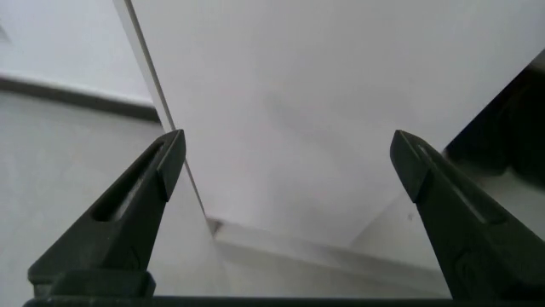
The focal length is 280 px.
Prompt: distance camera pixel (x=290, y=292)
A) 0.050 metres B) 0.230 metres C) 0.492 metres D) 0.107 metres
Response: C

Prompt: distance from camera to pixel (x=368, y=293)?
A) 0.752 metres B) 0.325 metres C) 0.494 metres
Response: C

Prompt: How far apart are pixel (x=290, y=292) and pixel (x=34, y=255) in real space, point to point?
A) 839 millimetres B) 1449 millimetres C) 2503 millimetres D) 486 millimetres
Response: D

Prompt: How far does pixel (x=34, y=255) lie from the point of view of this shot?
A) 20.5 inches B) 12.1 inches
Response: A

